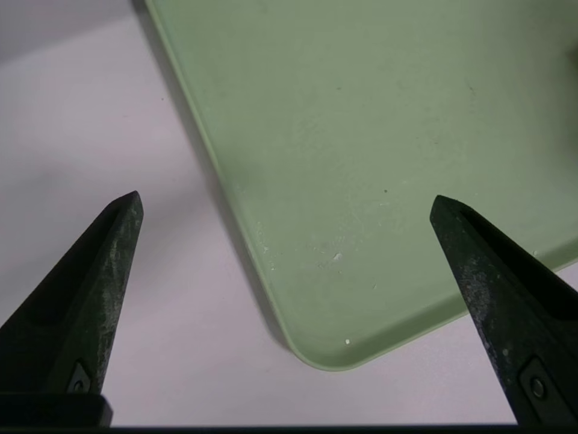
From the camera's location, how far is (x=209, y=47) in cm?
20.4

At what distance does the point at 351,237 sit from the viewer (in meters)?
0.233

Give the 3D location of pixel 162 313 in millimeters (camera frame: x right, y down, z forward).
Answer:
(-71, 55, 213)

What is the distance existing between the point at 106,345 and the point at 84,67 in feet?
0.533

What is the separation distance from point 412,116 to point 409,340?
0.133 m

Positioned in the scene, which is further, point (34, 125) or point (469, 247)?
point (34, 125)

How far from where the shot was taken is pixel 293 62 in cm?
21.5

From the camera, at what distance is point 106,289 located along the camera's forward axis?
0.088 meters

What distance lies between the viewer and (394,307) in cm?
24.4

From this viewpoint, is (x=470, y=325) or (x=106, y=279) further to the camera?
(x=470, y=325)

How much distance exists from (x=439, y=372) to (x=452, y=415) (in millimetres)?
33

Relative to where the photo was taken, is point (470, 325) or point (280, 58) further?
point (470, 325)

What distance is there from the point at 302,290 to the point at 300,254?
2.2 centimetres

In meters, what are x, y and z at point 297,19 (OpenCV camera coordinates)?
(0.004, -0.108, 0.213)

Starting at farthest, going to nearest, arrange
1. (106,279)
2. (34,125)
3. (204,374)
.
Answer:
(204,374), (34,125), (106,279)

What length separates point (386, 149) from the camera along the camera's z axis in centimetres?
23.2

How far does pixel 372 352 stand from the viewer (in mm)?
237

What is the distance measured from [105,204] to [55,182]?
27 millimetres

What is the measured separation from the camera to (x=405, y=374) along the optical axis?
0.825 feet

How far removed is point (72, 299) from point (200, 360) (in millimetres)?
160

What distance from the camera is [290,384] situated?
23.5 centimetres

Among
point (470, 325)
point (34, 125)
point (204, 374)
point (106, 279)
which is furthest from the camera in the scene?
point (470, 325)

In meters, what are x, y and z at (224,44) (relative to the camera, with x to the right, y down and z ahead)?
(-0.035, -0.092, 0.205)
